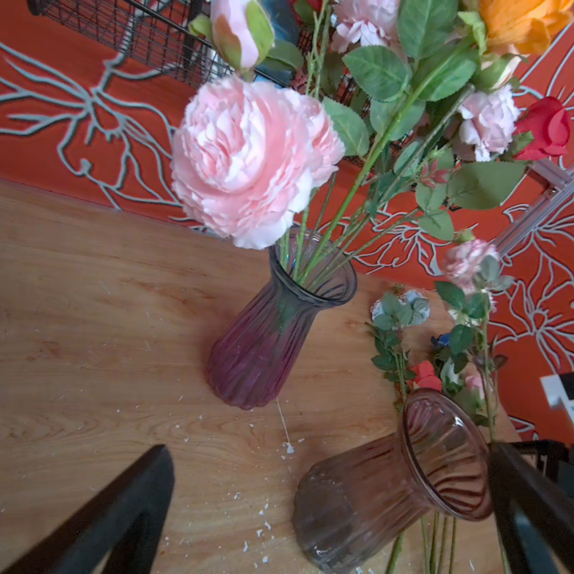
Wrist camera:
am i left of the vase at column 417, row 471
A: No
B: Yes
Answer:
B
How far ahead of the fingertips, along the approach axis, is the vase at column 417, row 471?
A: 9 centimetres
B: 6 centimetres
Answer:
A
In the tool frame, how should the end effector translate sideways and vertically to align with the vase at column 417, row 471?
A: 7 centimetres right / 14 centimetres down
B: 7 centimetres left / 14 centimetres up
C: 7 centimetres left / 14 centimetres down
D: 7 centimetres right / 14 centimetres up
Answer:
A
